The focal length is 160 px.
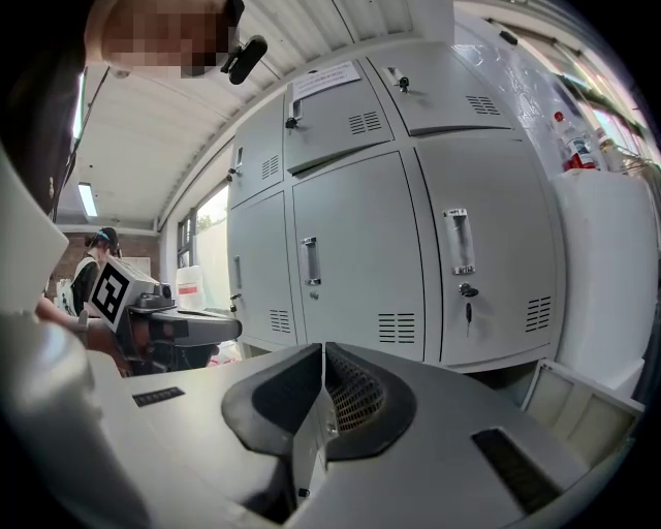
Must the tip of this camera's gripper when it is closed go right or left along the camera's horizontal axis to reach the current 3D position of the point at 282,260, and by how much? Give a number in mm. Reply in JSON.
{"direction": "left", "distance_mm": 112}

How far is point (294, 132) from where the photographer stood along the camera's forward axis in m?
0.349

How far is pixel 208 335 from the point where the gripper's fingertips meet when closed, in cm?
12.7

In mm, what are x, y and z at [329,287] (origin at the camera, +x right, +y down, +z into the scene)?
(1, 50, 331)

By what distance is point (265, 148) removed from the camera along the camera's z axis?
0.422 meters

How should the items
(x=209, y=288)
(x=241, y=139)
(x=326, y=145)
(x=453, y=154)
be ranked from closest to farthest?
(x=453, y=154) → (x=326, y=145) → (x=241, y=139) → (x=209, y=288)

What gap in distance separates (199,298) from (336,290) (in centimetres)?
165.8

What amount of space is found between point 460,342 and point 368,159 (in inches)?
15.56

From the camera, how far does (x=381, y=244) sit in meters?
0.283

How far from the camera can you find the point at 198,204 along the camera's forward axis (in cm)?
222.9

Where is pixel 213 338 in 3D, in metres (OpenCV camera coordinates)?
(-0.126, 0.080, 0.137)

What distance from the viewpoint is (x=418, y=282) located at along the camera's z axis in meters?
0.255

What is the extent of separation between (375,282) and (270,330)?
0.324 metres

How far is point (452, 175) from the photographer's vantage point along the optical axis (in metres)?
0.218

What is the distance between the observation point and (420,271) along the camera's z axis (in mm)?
253

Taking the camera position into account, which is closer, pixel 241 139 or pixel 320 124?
pixel 320 124

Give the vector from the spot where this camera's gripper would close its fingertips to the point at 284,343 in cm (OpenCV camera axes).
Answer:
(-11.5, 16.3, 28.3)

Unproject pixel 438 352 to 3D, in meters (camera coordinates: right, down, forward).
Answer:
(0.203, 0.166, 0.234)

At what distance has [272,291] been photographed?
40.5 centimetres

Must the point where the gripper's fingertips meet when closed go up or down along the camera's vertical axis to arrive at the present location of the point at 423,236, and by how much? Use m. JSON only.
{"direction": "up", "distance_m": 0.103}

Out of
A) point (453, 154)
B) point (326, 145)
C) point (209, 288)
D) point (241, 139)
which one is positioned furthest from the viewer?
point (209, 288)

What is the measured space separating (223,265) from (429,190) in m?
2.198

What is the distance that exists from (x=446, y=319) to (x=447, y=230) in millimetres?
153

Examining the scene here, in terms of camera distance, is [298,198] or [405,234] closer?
[405,234]

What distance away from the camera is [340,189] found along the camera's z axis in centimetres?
31.6

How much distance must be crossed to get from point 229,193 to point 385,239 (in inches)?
22.72
